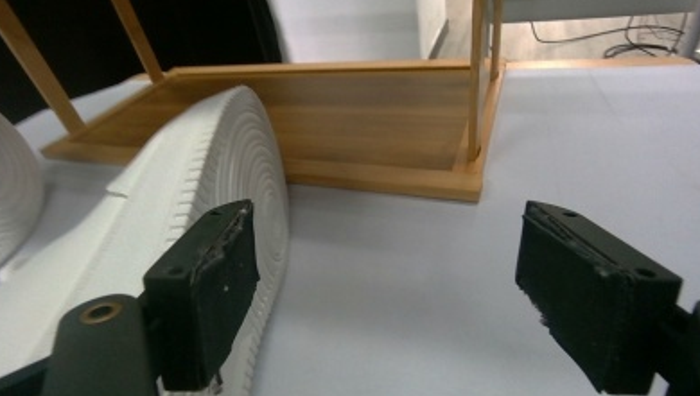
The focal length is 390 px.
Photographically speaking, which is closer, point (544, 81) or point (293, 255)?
point (293, 255)

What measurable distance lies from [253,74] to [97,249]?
1.370 ft

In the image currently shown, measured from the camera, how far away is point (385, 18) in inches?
71.47

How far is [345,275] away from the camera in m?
0.233

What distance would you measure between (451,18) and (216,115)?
9.113 feet

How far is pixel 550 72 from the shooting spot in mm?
388

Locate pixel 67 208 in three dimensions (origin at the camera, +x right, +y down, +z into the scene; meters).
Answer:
(-0.251, 0.010, 0.345)

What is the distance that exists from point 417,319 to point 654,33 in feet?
8.022

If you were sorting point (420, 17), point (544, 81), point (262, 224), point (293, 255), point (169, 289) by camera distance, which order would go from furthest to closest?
point (420, 17) > point (544, 81) > point (293, 255) > point (262, 224) > point (169, 289)

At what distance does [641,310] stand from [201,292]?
0.072m

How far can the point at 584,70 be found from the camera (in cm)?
37.8

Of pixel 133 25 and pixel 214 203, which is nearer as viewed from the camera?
pixel 214 203

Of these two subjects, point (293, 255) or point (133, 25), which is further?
point (133, 25)

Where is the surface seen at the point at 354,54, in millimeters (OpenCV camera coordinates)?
(23, -721, 1965)

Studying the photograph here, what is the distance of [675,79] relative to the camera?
1.118 ft

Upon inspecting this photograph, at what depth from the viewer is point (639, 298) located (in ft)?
0.199

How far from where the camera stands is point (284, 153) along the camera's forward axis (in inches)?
13.59

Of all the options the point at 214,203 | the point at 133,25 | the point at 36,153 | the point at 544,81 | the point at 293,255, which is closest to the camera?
the point at 214,203

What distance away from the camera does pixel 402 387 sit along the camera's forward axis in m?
0.177

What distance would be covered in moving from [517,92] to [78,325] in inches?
15.20

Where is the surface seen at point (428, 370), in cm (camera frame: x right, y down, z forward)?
(3.7, 8.1, 18.1)

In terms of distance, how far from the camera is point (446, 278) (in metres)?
0.219

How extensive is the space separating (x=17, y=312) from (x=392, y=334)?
152 mm
